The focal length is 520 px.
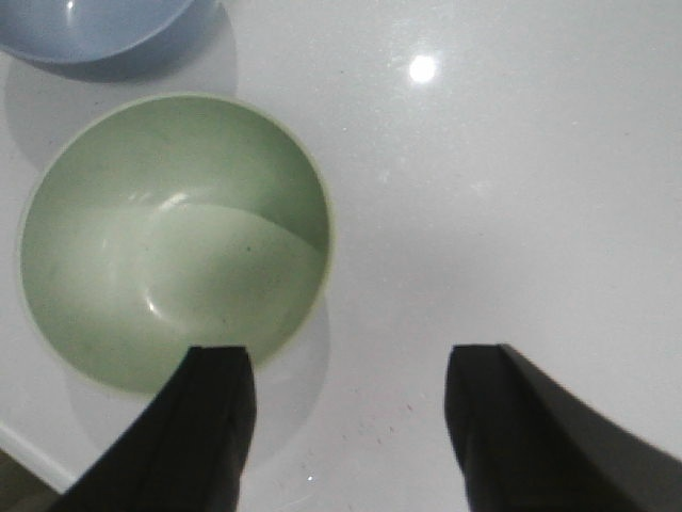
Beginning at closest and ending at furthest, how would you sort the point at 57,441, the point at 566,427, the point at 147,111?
1. the point at 566,427
2. the point at 147,111
3. the point at 57,441

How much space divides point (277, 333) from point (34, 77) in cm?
21.2

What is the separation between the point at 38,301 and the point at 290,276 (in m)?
0.109

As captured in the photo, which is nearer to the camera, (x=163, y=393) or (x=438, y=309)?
(x=163, y=393)

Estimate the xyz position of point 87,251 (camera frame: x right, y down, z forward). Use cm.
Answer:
(-11.7, 0.4, 24.8)

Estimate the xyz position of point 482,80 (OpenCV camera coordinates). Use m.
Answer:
(0.080, -0.090, 0.292)

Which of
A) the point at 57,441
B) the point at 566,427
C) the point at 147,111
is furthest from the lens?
the point at 57,441

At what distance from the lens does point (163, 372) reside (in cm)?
23.4

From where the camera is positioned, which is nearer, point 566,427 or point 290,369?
point 566,427

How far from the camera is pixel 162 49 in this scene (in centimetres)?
26.0

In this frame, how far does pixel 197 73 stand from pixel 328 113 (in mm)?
80

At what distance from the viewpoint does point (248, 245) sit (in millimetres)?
271

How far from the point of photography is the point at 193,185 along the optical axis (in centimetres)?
27.5

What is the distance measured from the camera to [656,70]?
0.287 metres

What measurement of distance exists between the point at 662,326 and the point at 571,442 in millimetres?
221

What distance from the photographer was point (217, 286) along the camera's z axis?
266 millimetres

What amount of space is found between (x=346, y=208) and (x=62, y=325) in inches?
5.66

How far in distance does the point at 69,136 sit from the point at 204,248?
0.351 ft

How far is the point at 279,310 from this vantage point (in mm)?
259

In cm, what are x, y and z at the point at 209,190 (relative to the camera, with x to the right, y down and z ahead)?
(-6.7, -2.8, 27.7)

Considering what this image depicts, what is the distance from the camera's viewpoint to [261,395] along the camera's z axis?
261 millimetres

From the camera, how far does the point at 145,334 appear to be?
0.255m

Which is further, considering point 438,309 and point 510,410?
point 438,309
